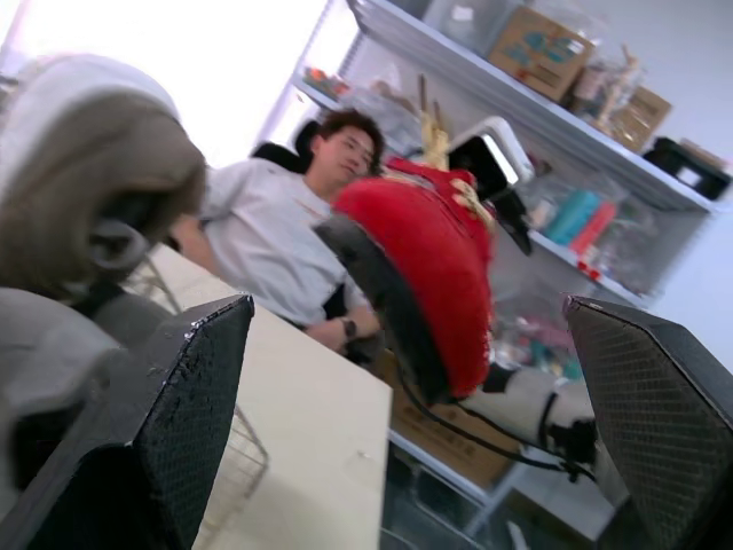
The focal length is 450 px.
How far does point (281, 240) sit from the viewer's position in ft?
3.908

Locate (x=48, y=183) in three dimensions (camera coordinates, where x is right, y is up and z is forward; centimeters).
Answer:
(-15.1, 4.3, 21.1)

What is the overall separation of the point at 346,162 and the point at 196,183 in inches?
41.12

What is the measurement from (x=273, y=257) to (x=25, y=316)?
102.5 centimetres

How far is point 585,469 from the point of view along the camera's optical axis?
0.361 meters

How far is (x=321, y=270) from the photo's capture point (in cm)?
124.0

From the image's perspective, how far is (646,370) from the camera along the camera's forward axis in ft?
0.245

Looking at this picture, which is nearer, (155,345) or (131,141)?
(155,345)

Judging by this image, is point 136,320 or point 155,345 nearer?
point 155,345

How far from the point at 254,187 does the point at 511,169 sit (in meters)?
1.025

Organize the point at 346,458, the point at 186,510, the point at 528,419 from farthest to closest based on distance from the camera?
the point at 346,458 > the point at 528,419 > the point at 186,510

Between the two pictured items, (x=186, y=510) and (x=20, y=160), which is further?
(x=20, y=160)

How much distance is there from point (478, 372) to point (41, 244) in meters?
0.211

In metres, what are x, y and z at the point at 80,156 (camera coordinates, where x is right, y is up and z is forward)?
(-0.137, 0.056, 0.213)

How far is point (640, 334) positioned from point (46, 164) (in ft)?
0.823

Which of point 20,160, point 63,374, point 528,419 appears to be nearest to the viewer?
point 63,374

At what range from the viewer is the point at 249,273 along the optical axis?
1166 mm

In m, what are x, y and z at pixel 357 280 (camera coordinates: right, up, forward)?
(-0.004, -0.003, 0.193)

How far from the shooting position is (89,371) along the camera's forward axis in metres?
0.165

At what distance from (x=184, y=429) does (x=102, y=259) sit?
0.203 meters

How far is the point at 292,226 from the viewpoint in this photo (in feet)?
3.977

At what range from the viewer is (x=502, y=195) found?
0.351 m

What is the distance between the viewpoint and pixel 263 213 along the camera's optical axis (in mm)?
1217
